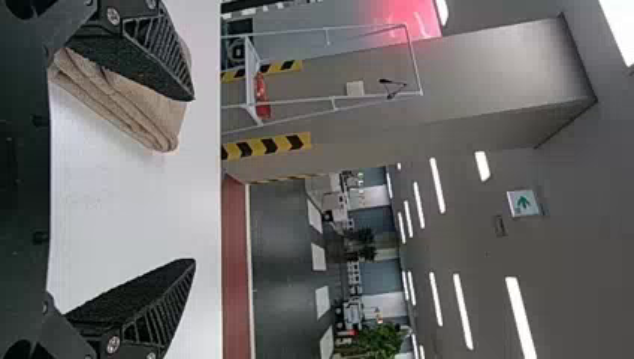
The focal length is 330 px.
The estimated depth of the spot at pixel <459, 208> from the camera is 5.37 meters.
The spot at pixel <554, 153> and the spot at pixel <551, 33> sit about 0.94 meters from each other.
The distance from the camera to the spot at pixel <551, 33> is 2.25 meters.
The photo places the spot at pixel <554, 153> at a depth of 2.62 meters.
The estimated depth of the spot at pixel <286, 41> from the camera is 2.57 meters.
